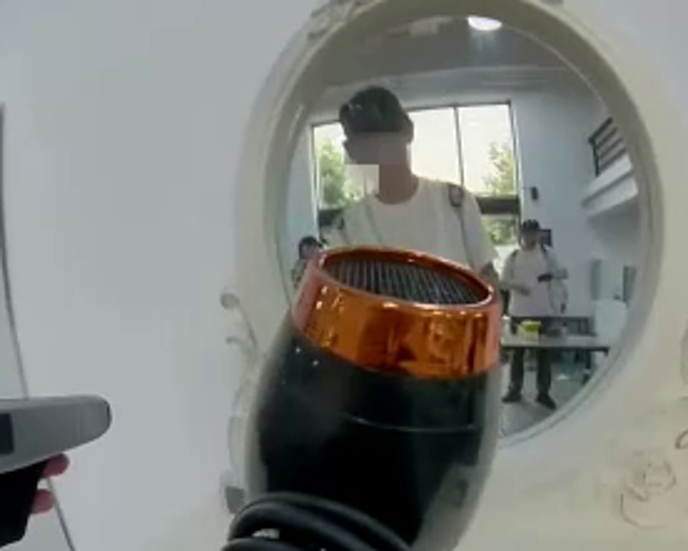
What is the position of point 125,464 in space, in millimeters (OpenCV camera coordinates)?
(-502, 406, 695)

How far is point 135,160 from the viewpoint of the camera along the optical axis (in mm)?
632

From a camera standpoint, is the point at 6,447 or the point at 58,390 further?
the point at 58,390

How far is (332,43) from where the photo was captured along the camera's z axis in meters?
0.478

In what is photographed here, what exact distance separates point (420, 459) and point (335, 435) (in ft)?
0.076

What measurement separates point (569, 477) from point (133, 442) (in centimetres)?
80.4

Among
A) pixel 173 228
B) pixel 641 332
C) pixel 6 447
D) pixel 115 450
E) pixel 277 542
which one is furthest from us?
pixel 115 450

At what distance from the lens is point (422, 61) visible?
483mm

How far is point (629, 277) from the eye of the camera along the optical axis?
1.286 ft

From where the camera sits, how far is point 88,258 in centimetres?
70.9

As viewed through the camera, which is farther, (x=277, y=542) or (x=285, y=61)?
(x=285, y=61)

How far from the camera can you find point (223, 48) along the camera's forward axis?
53.4cm

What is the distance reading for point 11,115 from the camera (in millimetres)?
925

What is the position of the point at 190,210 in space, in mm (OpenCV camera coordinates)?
(-234, -108, 573)

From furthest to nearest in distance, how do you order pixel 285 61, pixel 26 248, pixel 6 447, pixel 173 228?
1. pixel 26 248
2. pixel 173 228
3. pixel 285 61
4. pixel 6 447

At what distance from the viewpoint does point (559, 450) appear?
37.9cm

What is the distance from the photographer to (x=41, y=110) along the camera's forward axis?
0.843 meters

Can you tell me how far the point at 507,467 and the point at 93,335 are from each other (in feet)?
2.690

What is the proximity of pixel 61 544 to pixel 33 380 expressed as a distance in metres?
0.602

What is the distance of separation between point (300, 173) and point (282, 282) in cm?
14.9

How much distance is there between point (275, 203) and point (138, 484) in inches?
27.16

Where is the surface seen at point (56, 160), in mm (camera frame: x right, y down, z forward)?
(-685, -322, 804)

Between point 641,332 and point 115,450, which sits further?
point 115,450
